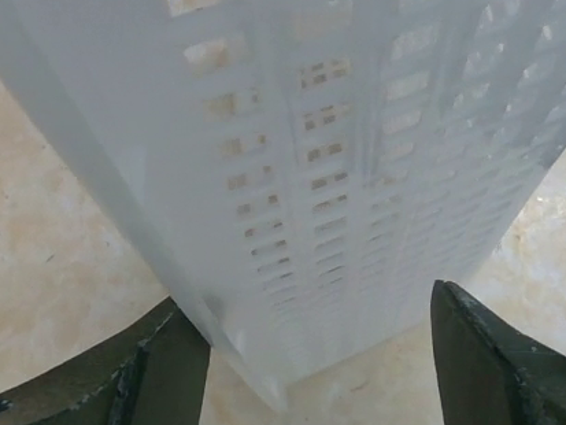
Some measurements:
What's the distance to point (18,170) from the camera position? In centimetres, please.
42.3cm.
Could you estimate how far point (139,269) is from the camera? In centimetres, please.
38.0cm.
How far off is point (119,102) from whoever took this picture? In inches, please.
2.9in.
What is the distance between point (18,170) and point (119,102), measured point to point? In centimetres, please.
38.5cm.
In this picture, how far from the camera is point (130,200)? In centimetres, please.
9.1cm.
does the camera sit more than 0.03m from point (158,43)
Yes.
